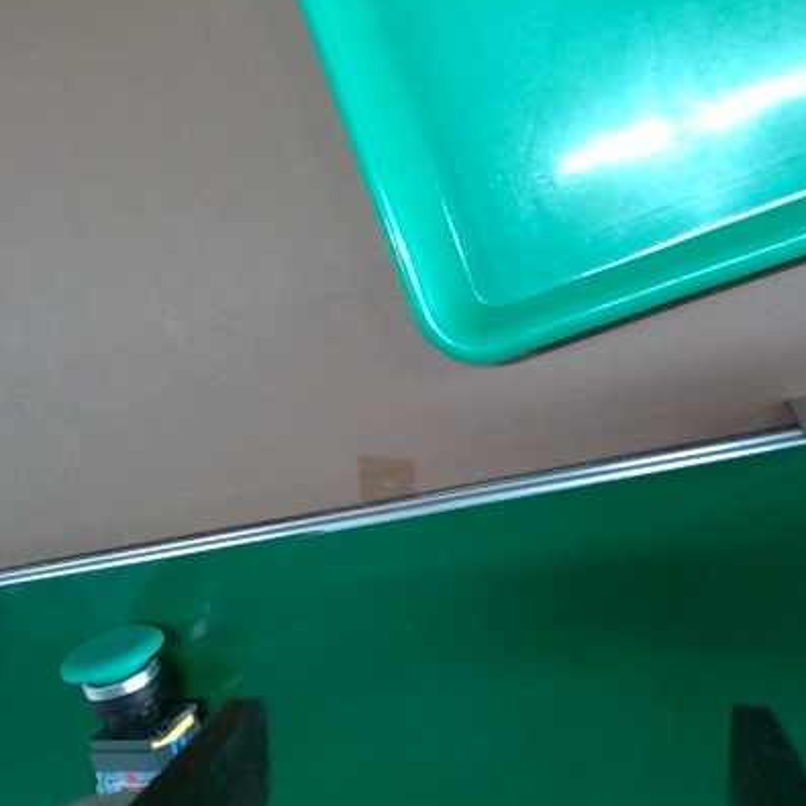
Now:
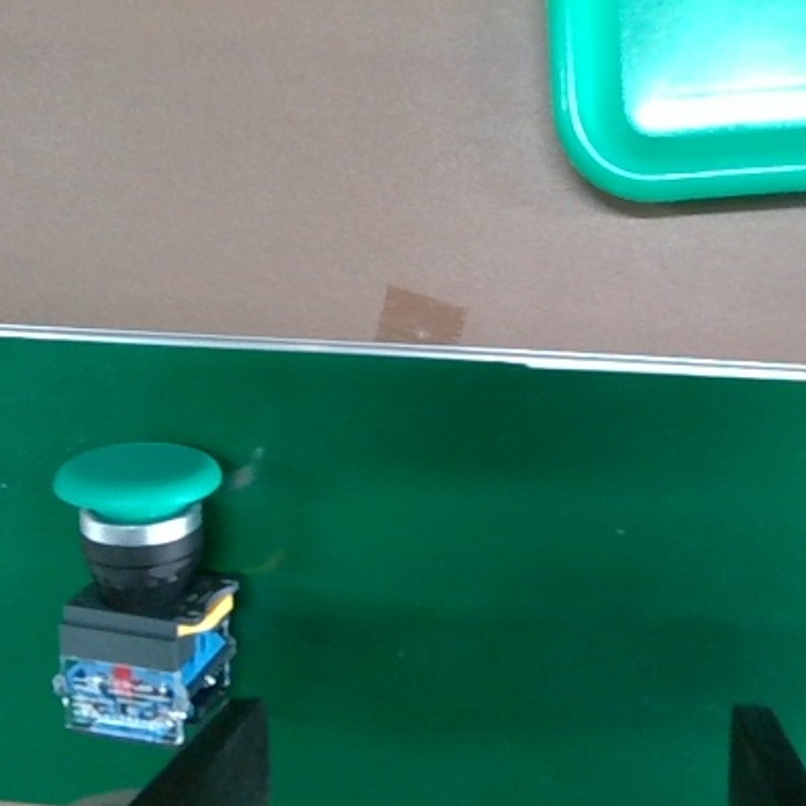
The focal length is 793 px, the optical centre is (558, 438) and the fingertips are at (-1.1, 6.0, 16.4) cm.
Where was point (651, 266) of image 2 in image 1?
[533, 395]
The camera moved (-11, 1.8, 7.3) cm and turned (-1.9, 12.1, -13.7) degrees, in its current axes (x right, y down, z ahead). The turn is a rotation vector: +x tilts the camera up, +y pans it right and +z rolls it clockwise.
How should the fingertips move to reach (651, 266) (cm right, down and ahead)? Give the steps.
In image 1: (533, 395)
Lens distortion: small
With the camera's turn undone = (533, 395) rotated by (1.9, -12.1, 13.7) degrees = (378, 342)
Shift in x = 378 − 651 = -273 px
Pixels from centre = 378 − 558 = -180 px
Depth = (focal length × move right − pixels from centre × move ahead) / shift = (793 × (-11) − (-180) × 7.3) / (-273) = (-8723 − (-1314)) / (-273) = -7409 / (-273) = 27.1 cm
Right of the camera = (x − centre x) × depth / focal length = (651 − 558) × 27.1 / 793 = 3.2 cm
Down from the camera = (y − centre y) × depth / focal length = (266 − 438) × 27.1 / 793 = -5.9 cm
Offset = (right, down, depth) − fingertips = (3.2, -5.9, 27.1) − (-1.1, 6.0, 16.4) = (4.3, -11.9, 10.7) cm
If I closed now, would that point be between the fingertips? no
